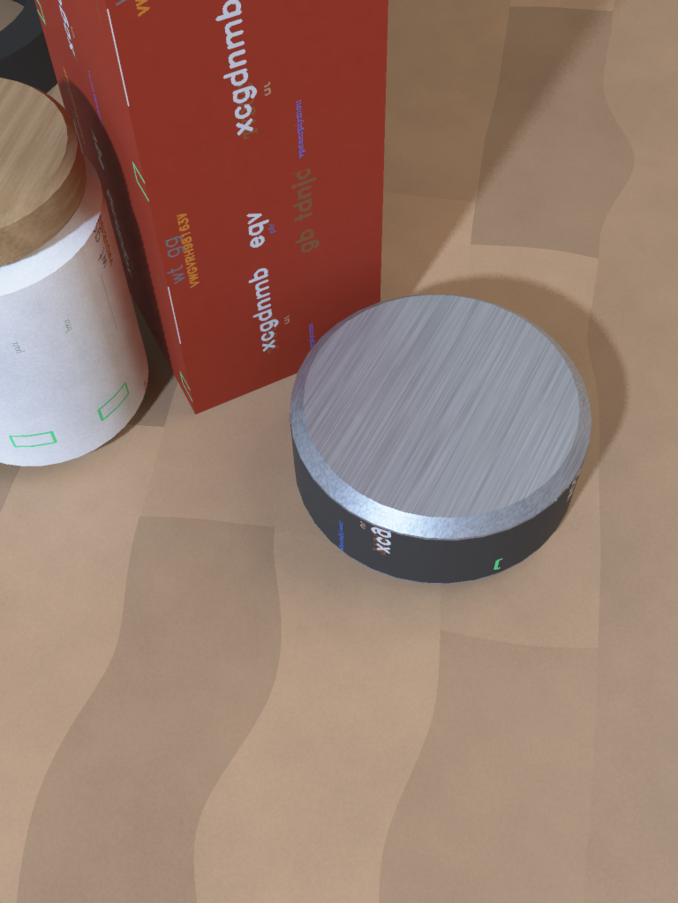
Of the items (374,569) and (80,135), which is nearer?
(374,569)

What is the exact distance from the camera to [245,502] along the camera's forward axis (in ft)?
1.06

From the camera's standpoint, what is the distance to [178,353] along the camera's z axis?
0.32 meters

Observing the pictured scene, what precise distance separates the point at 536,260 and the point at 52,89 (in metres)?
0.21

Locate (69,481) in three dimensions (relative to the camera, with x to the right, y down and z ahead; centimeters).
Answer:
(-8.3, 0.9, 32.8)

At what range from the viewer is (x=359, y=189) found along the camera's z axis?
0.30 m

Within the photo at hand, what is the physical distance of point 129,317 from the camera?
0.31 metres

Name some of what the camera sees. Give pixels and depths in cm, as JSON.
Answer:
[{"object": "can", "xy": [438, 436], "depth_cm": 29.3}]

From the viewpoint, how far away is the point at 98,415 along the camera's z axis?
0.32m

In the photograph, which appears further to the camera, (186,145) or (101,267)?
(101,267)

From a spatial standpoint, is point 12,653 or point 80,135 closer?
point 12,653

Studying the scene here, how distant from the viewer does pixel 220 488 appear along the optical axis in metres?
0.33

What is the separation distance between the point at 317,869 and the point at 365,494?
3.73 inches

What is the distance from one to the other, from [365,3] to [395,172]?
0.15 meters

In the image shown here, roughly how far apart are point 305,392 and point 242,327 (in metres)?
0.03

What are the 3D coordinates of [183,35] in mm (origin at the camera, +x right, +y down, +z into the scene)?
(-34, -90, 233)

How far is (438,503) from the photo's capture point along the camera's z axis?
28.1 cm

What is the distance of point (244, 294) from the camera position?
0.31 metres
